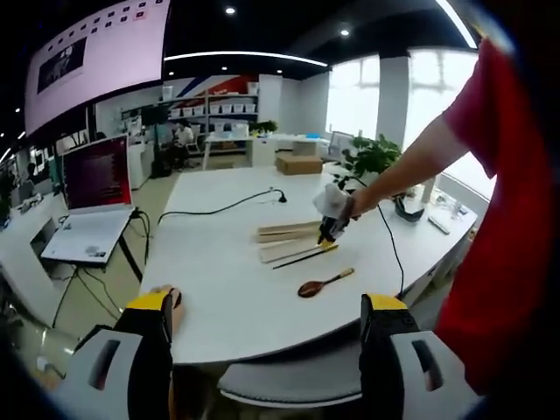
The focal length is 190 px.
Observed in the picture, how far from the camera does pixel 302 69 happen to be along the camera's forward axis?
4.804 m

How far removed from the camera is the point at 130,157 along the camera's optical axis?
9.122 feet

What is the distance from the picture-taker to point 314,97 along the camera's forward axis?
16.131 feet

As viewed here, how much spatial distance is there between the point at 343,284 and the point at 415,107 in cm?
308.5

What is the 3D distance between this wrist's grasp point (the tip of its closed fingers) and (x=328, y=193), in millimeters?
307

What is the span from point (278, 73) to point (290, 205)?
6522 millimetres

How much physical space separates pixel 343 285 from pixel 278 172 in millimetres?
947

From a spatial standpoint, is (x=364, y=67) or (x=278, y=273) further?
(x=364, y=67)

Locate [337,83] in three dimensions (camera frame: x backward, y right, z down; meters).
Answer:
(-3.779, 1.630, -3.339)

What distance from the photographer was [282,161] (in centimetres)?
123.1

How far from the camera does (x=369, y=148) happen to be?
104.4 cm

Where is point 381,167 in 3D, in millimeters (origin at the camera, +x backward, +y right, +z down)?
(-988, 657, -274)

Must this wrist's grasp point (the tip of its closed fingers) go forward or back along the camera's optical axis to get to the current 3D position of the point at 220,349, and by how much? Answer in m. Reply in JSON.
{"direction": "forward", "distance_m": 0.149}

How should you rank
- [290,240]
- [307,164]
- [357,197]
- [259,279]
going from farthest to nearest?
[307,164] → [290,240] → [259,279] → [357,197]

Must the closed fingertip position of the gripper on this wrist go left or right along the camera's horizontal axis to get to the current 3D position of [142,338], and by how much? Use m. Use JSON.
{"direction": "left", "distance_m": 0.056}

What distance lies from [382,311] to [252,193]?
0.860m

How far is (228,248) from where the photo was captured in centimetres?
54.2

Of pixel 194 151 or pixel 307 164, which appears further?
pixel 194 151

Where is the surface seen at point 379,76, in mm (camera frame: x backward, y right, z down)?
(-2332, 1940, -2509)

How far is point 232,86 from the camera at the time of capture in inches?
199.67

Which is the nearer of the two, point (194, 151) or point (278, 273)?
point (278, 273)

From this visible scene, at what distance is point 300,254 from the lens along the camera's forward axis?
539 mm

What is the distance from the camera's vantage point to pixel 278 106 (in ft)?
18.618

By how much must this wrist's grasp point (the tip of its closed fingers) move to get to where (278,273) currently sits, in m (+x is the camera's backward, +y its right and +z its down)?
(-0.345, 0.013, 0.111)

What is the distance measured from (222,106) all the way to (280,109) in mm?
1994

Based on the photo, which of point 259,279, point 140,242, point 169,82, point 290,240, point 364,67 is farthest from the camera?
point 169,82

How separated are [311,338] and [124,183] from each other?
26.39 inches
